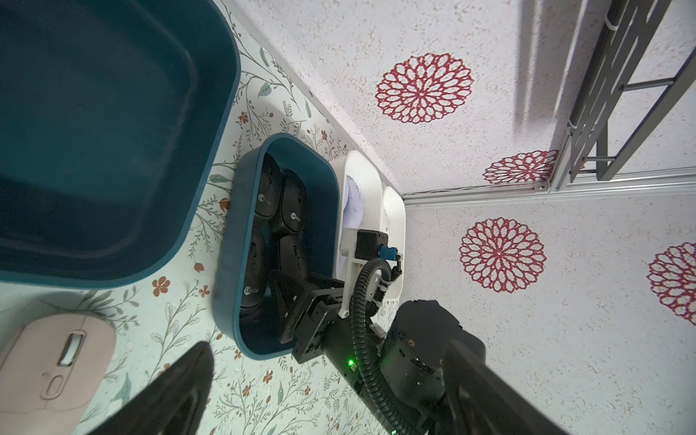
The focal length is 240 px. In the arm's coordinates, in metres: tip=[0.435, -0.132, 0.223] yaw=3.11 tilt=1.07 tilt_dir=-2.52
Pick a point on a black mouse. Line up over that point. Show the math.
Black mouse: pixel (288, 219)
Where the gripper would land: (133, 289)
Offset right in the image ~ 0.170 m
Offset up in the image ~ 0.069 m
Image right, in the arm's axes = (cos(yaw), sin(yaw)) = (cos(3.11), sin(3.11)) = (-1.000, 0.032)
Image up, in the arm's axes = (-sin(yaw), cos(yaw)) = (-0.032, -1.000)
Move = offset right * image right + offset up * image up = 0.170 * (-1.000, 0.032) + 0.069 * (-0.032, -1.000) = (-0.172, -0.064) m
Goal = tip + move = (0.435, -0.132) + (-0.172, -0.064) = (0.263, -0.196) m
Distance to move = sqrt((-0.172)**2 + (-0.064)**2) = 0.184 m
Lined up before moving (within 0.02 m)? 0.184 >= 0.02, so no
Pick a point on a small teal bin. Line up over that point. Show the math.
Small teal bin: pixel (317, 231)
Where the gripper would land: (133, 289)
Offset right in the image ~ 0.230 m
Offset up in the image ~ 0.054 m
Image right, in the arm's axes = (cos(yaw), sin(yaw)) = (cos(3.11), sin(3.11)) = (-1.000, 0.032)
Image up, in the arm's axes = (-sin(yaw), cos(yaw)) = (-0.032, -1.000)
Move = offset right * image right + offset up * image up = 0.230 * (-1.000, 0.032) + 0.054 * (-0.032, -1.000) = (-0.232, -0.047) m
Goal = tip + move = (0.435, -0.132) + (-0.232, -0.047) = (0.203, -0.179) m
Distance to move = sqrt((-0.232)**2 + (-0.047)**2) = 0.237 m
Lined up before moving (within 0.02 m)? 0.237 >= 0.02, so no
